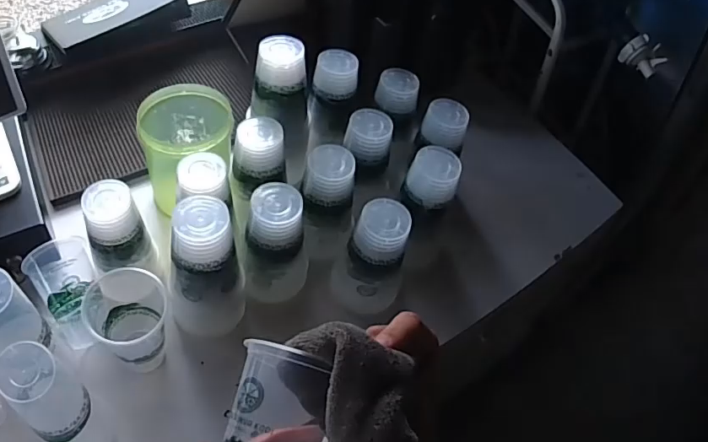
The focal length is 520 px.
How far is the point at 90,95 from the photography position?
82.0 centimetres

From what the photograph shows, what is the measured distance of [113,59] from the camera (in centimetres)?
84.3

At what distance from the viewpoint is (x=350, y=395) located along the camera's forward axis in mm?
231

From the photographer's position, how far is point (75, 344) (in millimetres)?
524

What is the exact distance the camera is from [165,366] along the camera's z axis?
55.3cm

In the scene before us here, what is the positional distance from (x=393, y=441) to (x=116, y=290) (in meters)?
0.459

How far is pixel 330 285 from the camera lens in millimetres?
656

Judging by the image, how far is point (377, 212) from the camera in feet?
1.875

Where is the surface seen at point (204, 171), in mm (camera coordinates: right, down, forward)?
(-167, -55, 563)

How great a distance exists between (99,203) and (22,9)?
3556mm

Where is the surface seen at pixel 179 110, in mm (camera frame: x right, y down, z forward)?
(-237, -152, 672)

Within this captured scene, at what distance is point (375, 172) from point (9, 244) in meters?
0.490

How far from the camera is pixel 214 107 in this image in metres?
0.706

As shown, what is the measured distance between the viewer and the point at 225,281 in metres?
0.535

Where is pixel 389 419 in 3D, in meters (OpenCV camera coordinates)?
(0.020, 0.090, 0.225)
